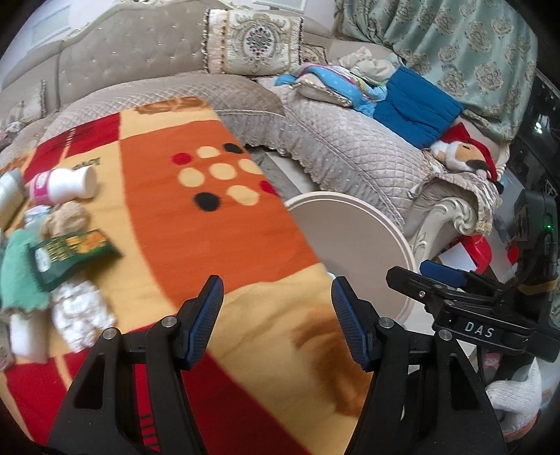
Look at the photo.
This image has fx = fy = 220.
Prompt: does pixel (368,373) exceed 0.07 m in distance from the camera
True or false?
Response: True.

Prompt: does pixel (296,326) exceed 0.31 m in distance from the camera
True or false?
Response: False.

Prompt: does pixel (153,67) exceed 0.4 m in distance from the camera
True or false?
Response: True.

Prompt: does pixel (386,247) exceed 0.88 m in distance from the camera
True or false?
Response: False.

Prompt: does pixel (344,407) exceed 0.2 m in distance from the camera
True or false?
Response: False.

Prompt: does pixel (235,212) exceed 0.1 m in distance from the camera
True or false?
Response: True.

